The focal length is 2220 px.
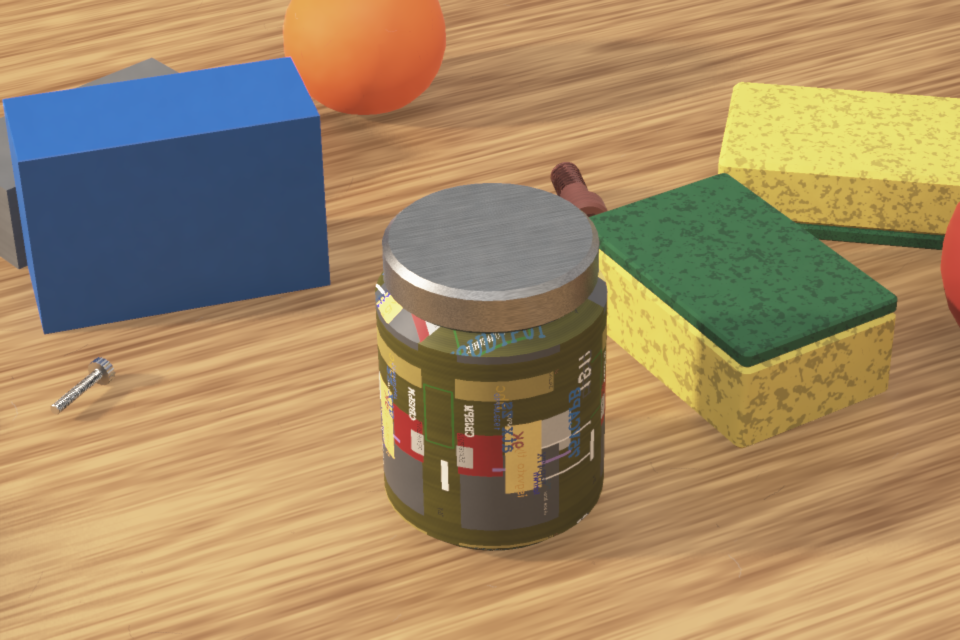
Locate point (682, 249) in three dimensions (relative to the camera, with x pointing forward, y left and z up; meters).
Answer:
(0.775, -0.071, 0.025)

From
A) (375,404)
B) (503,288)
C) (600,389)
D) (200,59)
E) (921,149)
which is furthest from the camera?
(200,59)

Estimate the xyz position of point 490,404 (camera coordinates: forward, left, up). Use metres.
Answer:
(0.664, -0.003, -0.025)

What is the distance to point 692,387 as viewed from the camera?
0.757m

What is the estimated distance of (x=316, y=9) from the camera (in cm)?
90.5

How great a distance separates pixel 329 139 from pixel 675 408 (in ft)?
0.756

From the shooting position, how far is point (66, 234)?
788mm

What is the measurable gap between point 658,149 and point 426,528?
268 millimetres

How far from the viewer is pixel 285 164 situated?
798mm

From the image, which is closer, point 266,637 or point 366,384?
point 266,637

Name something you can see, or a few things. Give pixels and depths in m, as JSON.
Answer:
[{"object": "sponge", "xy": [742, 309], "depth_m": 0.743}, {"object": "bolt", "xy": [96, 375], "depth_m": 0.776}]

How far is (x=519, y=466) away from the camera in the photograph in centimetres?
67.9

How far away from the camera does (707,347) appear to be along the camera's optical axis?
0.740 meters

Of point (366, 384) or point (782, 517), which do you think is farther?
point (366, 384)

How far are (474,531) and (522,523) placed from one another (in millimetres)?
15

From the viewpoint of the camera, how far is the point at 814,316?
0.739 metres

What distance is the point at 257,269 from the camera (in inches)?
32.23

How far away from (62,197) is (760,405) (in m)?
0.253
